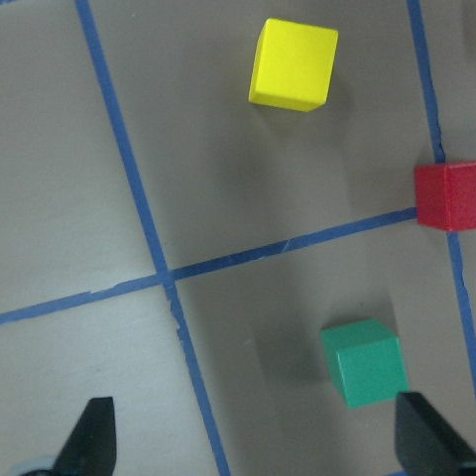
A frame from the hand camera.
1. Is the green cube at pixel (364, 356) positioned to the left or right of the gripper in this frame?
The green cube at pixel (364, 356)? right.
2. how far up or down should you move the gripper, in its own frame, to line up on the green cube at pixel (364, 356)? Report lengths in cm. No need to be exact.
It's 5 centimetres down.
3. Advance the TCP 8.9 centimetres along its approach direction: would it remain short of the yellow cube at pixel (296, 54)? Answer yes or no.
yes
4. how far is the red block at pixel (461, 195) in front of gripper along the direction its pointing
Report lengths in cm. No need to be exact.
The red block at pixel (461, 195): 18 centimetres.
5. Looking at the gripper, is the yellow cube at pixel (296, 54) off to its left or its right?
Right, that's it.
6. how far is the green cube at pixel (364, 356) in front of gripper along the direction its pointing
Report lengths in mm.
184 millimetres from the fingertips.
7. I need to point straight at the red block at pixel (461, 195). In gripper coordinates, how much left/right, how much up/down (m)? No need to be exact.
Go 0.16 metres right and 0.07 metres up.
